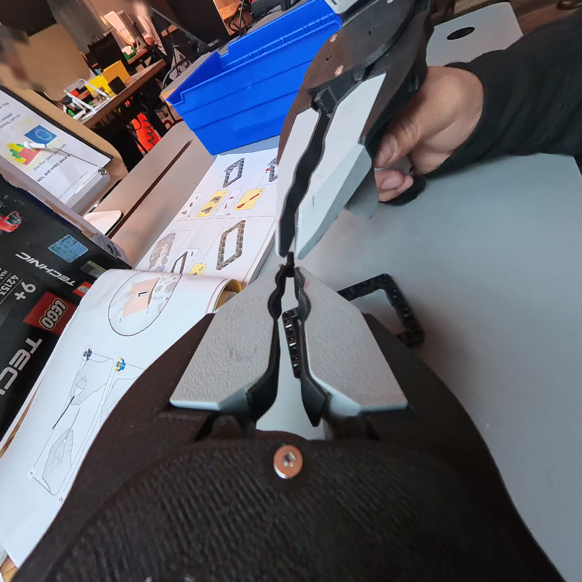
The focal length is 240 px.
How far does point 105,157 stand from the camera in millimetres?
417

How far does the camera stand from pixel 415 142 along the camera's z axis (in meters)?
0.154

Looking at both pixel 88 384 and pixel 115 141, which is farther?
pixel 115 141

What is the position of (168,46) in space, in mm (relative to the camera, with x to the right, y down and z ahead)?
(-1351, -2701, 2698)

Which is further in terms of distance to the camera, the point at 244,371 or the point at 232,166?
the point at 232,166

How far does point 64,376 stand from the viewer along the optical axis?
238mm

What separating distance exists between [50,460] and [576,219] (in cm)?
43.8

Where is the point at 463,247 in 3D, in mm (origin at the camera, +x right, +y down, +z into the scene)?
(128, -32, 181)

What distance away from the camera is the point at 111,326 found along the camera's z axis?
0.237m

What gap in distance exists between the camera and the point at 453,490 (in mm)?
46

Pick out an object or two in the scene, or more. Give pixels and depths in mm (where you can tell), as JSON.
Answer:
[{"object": "grey table", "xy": [472, 283], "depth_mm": 165}, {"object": "blue bin", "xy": [252, 88], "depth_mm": 347}, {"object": "open instruction booklet", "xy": [220, 220], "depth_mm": 314}, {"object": "small black pin", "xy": [289, 264]}]

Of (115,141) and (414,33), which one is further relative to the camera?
(115,141)

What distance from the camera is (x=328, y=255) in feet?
0.732

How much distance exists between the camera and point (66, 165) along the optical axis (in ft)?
1.247

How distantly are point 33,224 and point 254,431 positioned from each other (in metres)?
0.308

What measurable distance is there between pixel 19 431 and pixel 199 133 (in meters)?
0.467

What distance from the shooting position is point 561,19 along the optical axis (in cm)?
16.9

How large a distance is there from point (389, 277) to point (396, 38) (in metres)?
0.135
